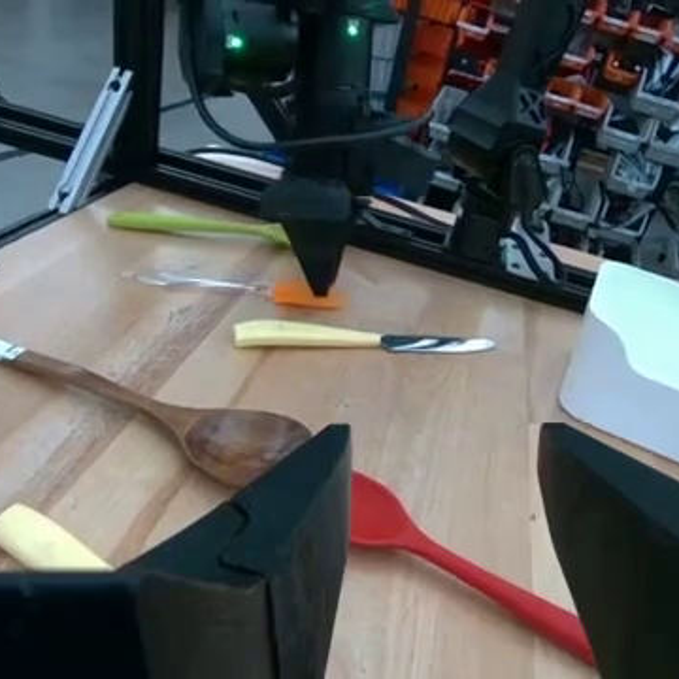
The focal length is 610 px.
Input: Reading this image like a line of English text, which would you reach first, the wooden spoon near (236, 442) or the red spoon near (383, 527)?
Output: the wooden spoon
Input: Which direction, right or left, is a sideways-moving arm going if it passes over the red spoon near (383, 527) before the wooden spoon near (236, 442)?
Output: left
